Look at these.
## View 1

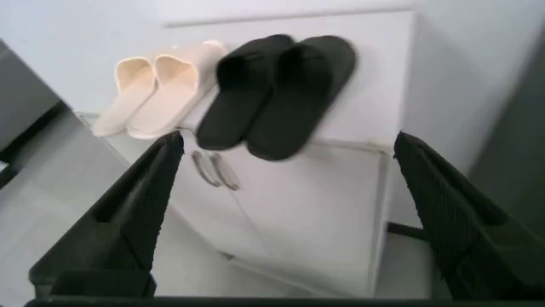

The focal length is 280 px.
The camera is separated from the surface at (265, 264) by 83 centimetres.
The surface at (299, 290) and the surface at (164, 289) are 50 centimetres apart.
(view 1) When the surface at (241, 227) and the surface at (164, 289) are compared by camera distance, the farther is the surface at (164, 289).
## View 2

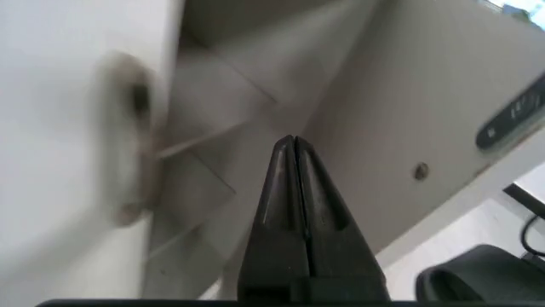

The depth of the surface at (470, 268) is 25 centimetres.
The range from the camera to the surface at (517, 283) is 24 centimetres.
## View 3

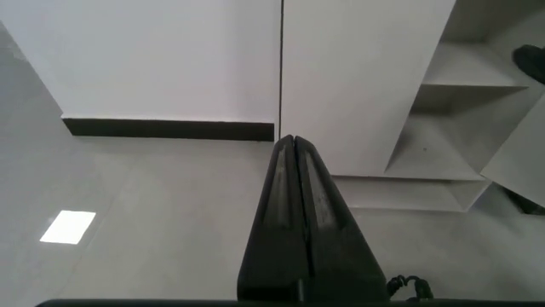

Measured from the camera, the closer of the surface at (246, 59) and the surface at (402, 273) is the surface at (402, 273).
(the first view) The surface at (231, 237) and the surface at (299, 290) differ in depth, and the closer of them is the surface at (231, 237).
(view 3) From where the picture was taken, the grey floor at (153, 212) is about 69 centimetres away.
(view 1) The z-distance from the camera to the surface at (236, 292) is 95 centimetres.
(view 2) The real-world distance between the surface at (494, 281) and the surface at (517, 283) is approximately 2 centimetres.
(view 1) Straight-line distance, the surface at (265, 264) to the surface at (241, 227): 25 centimetres.
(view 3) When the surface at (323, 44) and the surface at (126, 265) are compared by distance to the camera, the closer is the surface at (323, 44).
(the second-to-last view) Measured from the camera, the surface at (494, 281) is 24 centimetres away.
